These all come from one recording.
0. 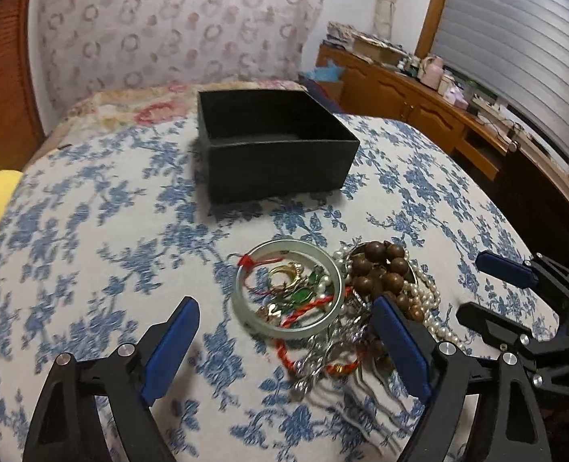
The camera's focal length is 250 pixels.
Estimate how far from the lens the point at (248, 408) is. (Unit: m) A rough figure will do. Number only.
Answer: 0.11
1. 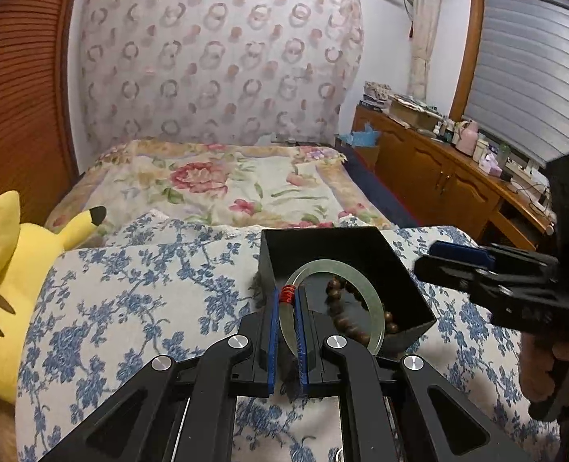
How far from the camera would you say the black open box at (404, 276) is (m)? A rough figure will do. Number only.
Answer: 0.21
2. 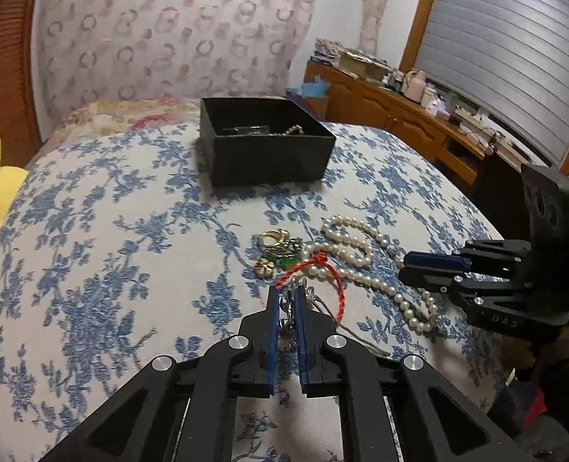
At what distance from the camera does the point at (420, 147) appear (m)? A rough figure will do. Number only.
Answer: 1.25
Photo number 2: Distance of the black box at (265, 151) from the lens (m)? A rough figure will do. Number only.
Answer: 0.23
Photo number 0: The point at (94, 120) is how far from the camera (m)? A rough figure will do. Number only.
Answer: 0.76
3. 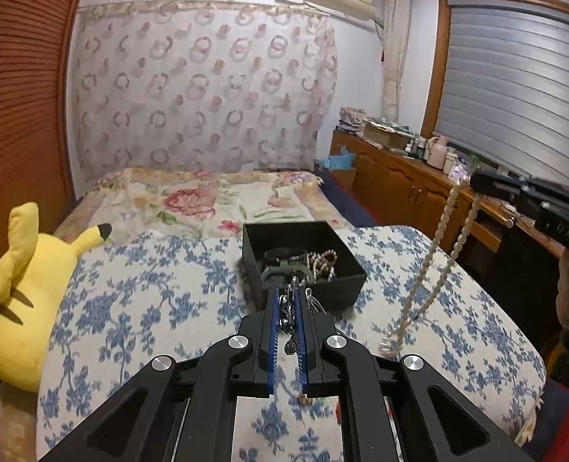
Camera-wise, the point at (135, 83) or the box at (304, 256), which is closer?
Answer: box at (304, 256)
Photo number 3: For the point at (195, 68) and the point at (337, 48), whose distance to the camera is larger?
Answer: point at (337, 48)
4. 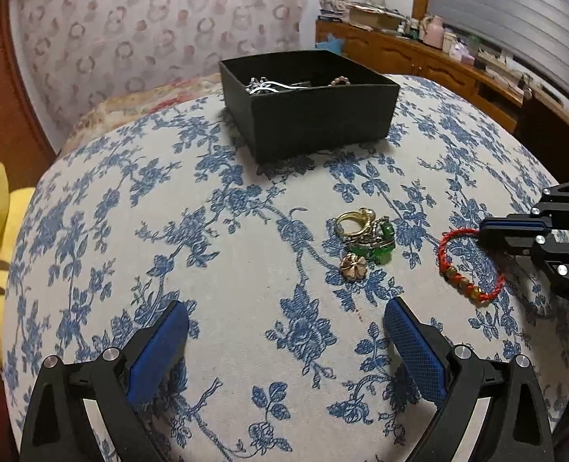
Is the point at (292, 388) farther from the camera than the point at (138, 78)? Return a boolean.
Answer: False
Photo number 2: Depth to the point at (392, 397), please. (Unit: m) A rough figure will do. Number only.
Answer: 0.06
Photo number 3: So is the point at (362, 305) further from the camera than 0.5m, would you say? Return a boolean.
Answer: False
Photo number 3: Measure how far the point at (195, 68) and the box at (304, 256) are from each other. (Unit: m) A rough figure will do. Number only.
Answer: 1.95
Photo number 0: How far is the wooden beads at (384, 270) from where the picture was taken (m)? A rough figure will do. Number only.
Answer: 0.15
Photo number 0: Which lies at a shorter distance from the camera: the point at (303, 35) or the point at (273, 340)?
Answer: point at (273, 340)
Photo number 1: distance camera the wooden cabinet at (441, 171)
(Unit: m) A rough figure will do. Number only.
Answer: 1.28
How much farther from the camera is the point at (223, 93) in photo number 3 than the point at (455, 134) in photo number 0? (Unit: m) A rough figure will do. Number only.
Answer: 0.74
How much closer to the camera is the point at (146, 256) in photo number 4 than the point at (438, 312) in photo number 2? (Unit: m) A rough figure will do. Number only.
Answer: 0.04
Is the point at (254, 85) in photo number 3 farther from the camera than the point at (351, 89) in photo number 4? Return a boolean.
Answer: True
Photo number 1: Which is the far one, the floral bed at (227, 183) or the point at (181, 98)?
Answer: point at (181, 98)
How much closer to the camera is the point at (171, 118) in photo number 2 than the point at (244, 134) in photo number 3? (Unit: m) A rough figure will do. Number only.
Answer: 1.01
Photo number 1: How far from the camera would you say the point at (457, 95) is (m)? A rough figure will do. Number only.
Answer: 1.35
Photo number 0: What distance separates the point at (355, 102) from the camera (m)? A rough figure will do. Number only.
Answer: 1.63
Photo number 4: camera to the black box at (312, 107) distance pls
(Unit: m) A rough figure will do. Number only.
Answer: 0.16
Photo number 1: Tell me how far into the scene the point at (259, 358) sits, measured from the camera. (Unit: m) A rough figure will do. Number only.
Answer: 0.08
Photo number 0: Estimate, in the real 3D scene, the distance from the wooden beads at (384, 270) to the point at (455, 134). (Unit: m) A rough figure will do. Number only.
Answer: 1.33
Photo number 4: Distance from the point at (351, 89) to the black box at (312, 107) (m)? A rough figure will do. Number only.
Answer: 0.03
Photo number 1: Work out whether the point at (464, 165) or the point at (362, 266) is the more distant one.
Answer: point at (464, 165)
